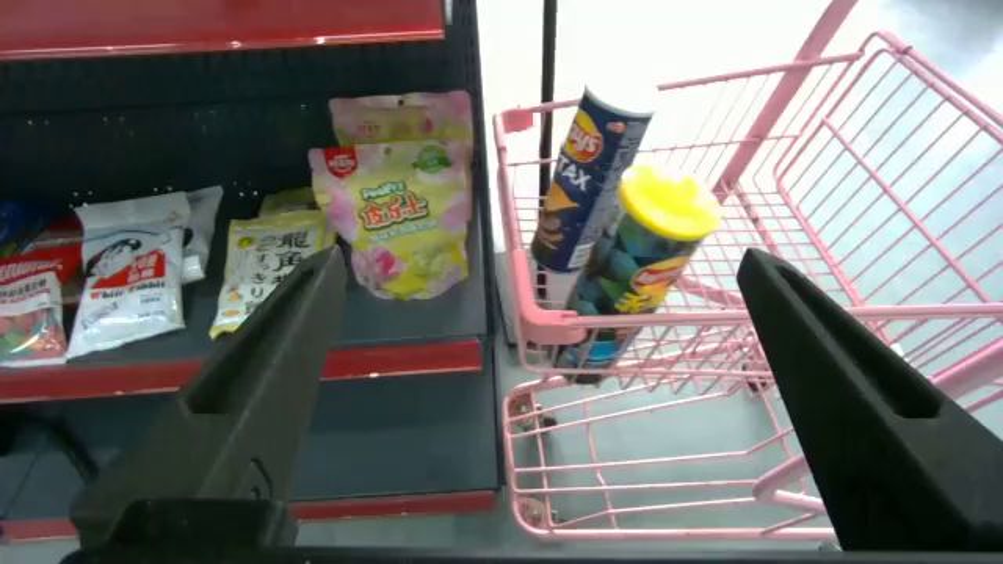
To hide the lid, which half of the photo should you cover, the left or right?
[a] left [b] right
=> b
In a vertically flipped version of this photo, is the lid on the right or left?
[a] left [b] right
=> b
